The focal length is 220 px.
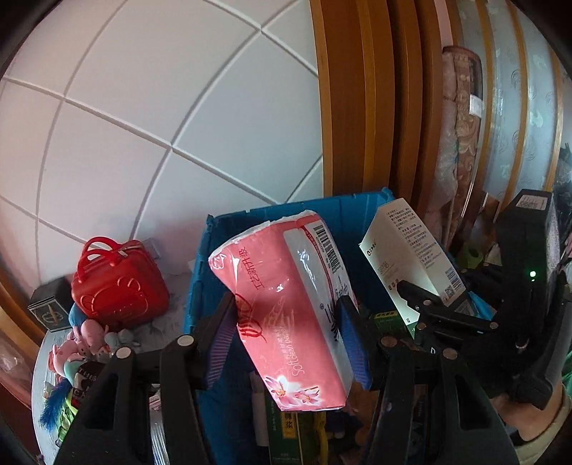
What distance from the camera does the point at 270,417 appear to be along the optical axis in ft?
0.82

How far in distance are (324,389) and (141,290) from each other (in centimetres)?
57.8

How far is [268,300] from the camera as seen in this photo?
0.346 feet

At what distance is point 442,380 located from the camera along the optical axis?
4.8 cm

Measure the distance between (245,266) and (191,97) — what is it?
509 millimetres

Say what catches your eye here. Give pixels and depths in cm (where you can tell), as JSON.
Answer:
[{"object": "glossy pink tissue pack", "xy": [286, 307], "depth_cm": 10.4}, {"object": "blue plastic bin", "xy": [343, 211]}]

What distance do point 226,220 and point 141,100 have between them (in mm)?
381

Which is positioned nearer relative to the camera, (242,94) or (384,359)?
(384,359)

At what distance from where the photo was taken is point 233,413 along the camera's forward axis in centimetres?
23.1

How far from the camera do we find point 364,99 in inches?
18.92

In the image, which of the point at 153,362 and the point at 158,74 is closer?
the point at 153,362

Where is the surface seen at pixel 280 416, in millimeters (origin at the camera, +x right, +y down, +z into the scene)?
(-6, 254, 244)

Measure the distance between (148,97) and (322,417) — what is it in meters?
0.71

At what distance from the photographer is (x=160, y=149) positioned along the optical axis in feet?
1.52

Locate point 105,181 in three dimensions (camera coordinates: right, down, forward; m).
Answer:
(-0.503, -0.168, 0.451)

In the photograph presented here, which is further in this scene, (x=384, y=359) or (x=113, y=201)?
(x=113, y=201)

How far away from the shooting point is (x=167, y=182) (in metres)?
0.53

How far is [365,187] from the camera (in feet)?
2.11
